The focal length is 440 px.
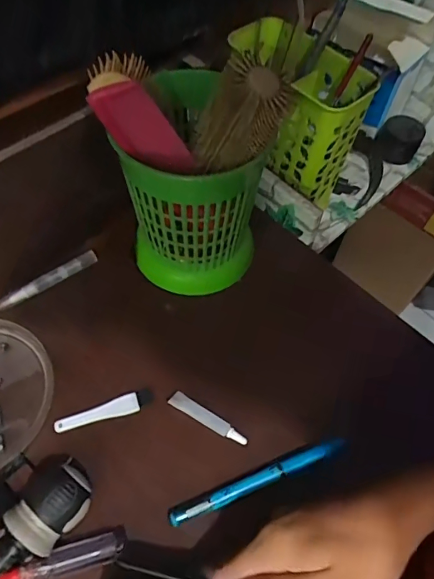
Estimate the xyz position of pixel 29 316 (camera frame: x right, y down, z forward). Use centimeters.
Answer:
(-16.7, 2.4, 39.4)

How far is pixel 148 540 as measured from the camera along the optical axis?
310mm

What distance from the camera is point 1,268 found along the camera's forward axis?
39.2cm

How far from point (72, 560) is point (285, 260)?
1.050 ft

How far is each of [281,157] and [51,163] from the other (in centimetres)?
22.1

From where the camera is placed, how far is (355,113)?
397mm

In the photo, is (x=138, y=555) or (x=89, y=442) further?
(x=89, y=442)

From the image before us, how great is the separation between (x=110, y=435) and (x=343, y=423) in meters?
0.188

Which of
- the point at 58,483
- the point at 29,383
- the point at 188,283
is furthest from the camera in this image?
the point at 188,283

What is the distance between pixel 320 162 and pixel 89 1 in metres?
0.248

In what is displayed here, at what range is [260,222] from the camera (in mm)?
481

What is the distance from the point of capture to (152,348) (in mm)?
388

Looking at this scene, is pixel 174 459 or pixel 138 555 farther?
pixel 174 459

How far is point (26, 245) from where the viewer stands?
39.9 cm

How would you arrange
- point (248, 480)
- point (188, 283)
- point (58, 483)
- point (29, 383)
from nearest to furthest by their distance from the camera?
point (58, 483), point (248, 480), point (29, 383), point (188, 283)

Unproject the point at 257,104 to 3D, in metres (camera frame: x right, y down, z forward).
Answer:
(0.025, -0.114, 0.274)

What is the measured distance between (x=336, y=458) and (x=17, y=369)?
0.265 metres

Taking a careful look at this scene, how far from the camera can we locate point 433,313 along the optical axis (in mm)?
1375

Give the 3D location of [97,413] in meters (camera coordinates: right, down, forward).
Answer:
(-0.096, 0.099, 0.355)

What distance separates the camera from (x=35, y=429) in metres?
0.346

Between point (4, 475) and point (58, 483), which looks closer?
point (58, 483)

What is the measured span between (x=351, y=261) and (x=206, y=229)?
0.965m

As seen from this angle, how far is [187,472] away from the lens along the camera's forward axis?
0.334 m
